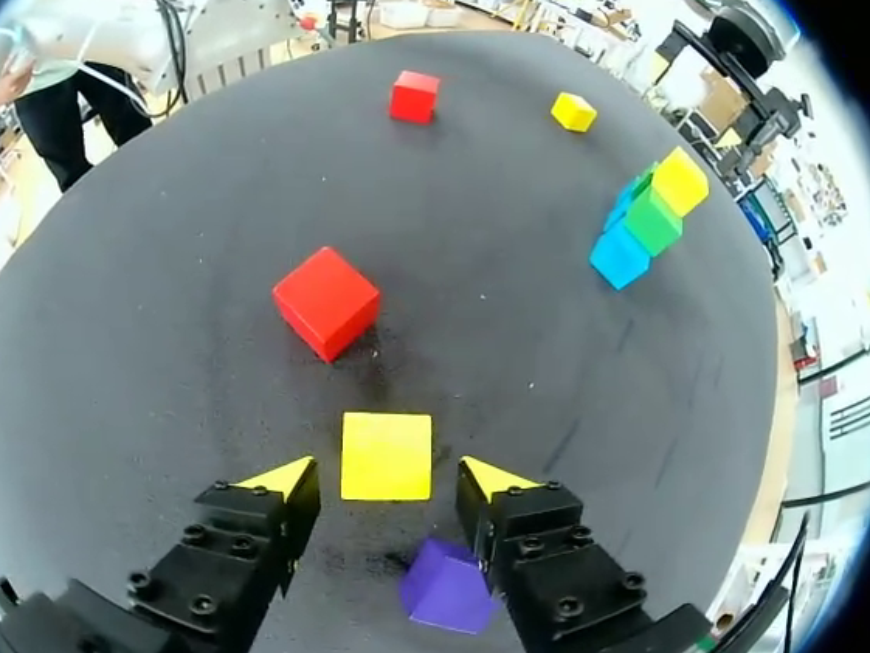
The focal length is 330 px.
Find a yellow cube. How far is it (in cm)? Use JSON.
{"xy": [388, 456], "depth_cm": 10.5}
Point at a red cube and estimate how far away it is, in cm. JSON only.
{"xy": [326, 301], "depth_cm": 11.8}
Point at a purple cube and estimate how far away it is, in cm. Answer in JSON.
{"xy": [445, 583], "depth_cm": 9.2}
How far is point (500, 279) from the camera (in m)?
0.167
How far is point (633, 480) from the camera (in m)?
0.142
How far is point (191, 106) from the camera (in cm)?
19.0
